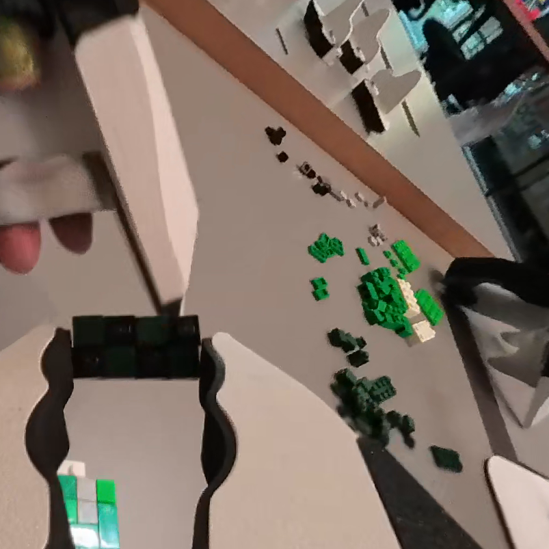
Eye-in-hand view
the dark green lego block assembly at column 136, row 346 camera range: 13 cm
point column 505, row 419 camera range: 56 cm
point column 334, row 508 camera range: 8 cm
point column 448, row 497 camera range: 39 cm
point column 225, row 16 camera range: 50 cm
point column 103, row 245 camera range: 27 cm
